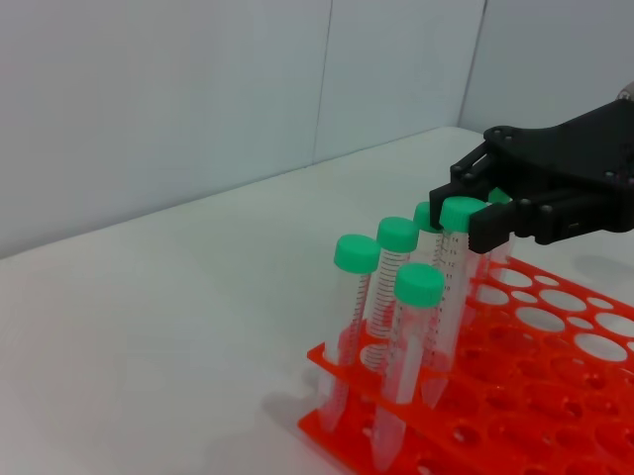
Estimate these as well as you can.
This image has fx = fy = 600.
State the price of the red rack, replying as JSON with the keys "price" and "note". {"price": null, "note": "The price can't be told from the photo."}
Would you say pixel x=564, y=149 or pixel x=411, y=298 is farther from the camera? pixel x=564, y=149
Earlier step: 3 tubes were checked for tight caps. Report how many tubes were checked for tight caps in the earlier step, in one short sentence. 3 tubes were checked for tight caps.
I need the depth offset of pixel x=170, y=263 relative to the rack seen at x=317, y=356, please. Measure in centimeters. ~17.9 centimetres
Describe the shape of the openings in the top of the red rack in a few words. Round holes
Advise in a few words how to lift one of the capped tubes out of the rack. Grip the cap gently, lift straight up.
